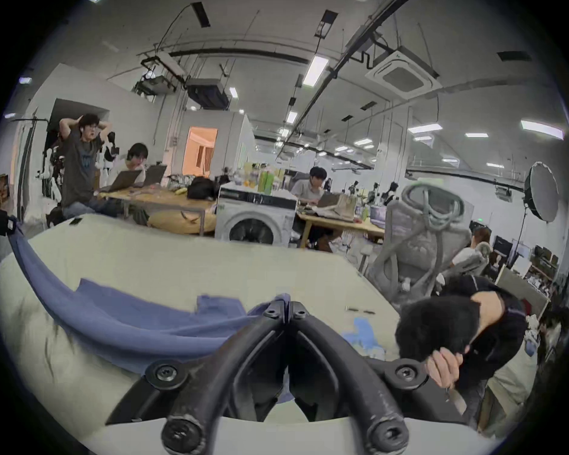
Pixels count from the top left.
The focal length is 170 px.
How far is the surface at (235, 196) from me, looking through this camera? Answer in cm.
Roughly 119.2 centimeters.

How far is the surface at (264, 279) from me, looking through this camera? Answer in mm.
Around 669 millimeters.

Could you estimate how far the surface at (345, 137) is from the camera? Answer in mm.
Depth: 7601 millimeters.

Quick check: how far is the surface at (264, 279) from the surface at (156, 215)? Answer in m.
Approximately 1.500 meters.

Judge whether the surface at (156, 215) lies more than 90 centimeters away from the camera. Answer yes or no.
yes

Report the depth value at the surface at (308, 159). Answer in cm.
Close to 745.7 centimeters.

